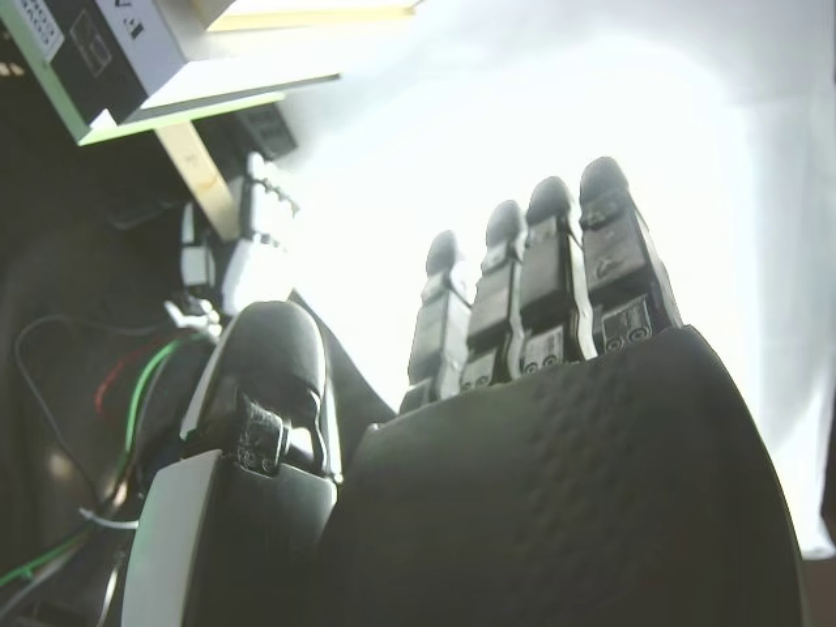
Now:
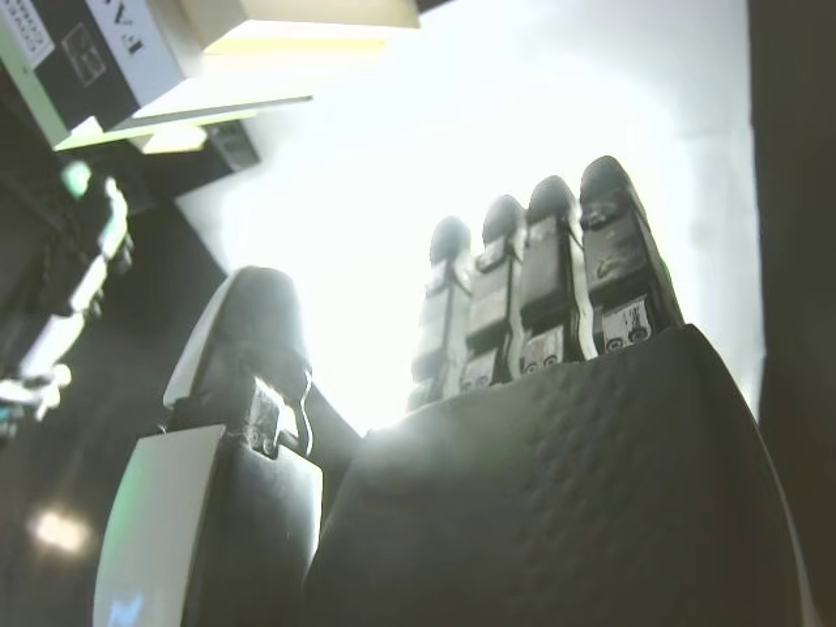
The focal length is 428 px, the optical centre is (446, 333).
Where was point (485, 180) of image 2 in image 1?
[527, 157]
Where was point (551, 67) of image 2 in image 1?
[600, 27]
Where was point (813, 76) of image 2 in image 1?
out of view
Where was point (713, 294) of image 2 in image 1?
[786, 278]
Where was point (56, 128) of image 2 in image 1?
[77, 123]
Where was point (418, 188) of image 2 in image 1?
[456, 168]
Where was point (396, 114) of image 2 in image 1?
[431, 89]
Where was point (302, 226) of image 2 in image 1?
[340, 212]
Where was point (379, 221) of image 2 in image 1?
[416, 204]
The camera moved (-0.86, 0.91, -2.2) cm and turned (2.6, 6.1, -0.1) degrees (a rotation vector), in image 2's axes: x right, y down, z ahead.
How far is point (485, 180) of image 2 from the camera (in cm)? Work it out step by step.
Match in image 1: (527, 157)
Lens distortion: small
With the camera's turn undone = (527, 157) rotated by (-2.6, -6.1, 0.1) degrees = (480, 182)
Parallax in x = 480 − 485 = -5 px, too small to triangulate
Estimated depth ≈ 52.7 cm
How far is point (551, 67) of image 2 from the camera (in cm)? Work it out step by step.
Match in image 1: (600, 27)
Lens distortion: small
With the camera's turn undone = (600, 27) rotated by (-2.6, -6.1, 0.1) degrees = (547, 64)
Parallax in x = 547 − 551 = -4 px, too small to triangulate
Estimated depth ≈ 43.6 cm
